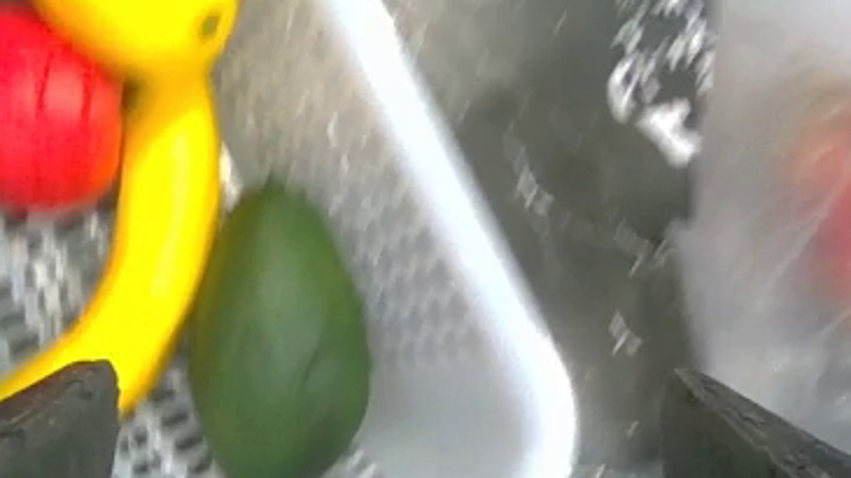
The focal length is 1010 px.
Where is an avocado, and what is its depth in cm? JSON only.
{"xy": [280, 332], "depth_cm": 30.2}
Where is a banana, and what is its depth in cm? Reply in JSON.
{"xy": [129, 248], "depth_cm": 31.7}
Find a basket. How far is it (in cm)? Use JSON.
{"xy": [455, 283], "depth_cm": 27.5}
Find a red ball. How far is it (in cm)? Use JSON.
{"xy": [12, 99], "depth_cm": 28.6}
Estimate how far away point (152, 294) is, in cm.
31.5
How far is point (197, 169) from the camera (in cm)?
32.0
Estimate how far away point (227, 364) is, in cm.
30.3
